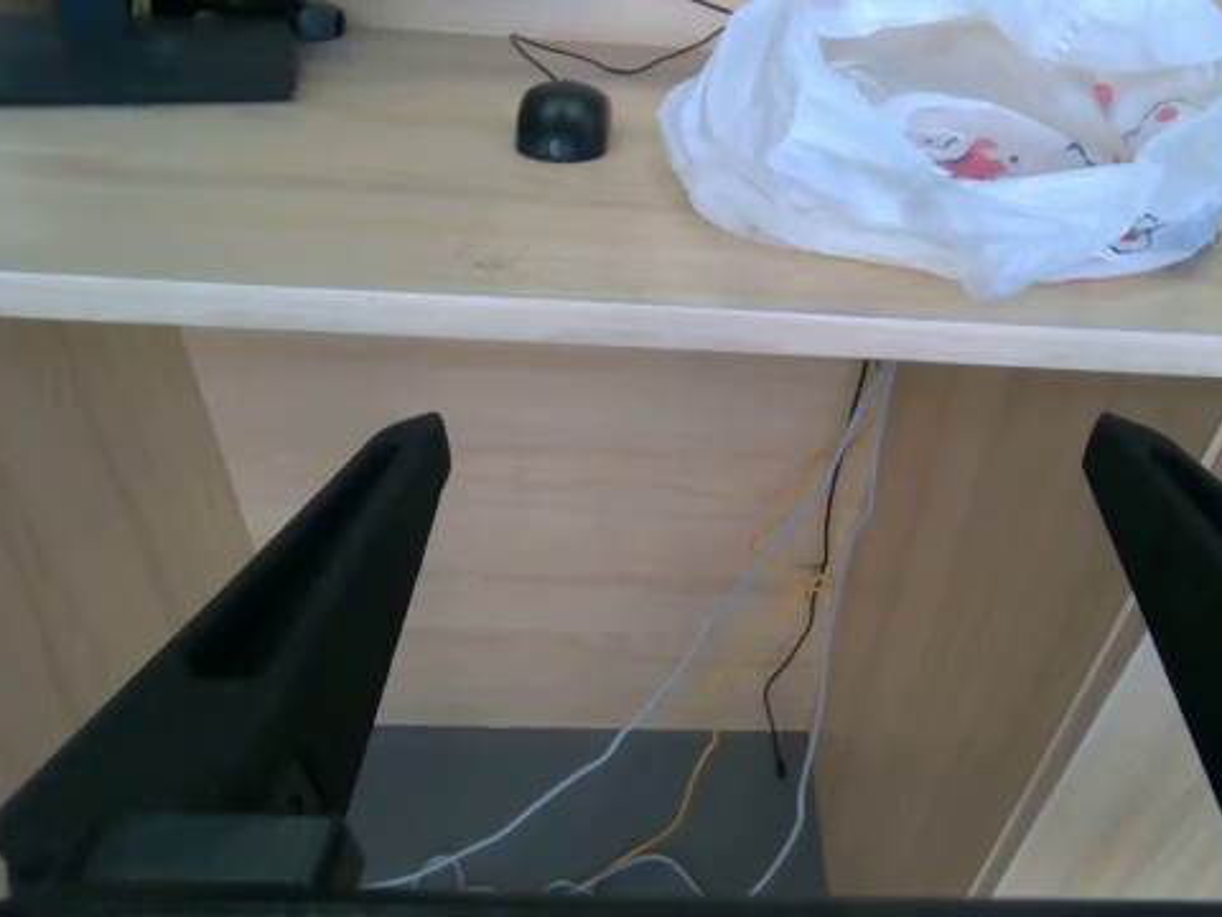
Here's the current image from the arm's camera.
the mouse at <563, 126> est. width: 0.049 m
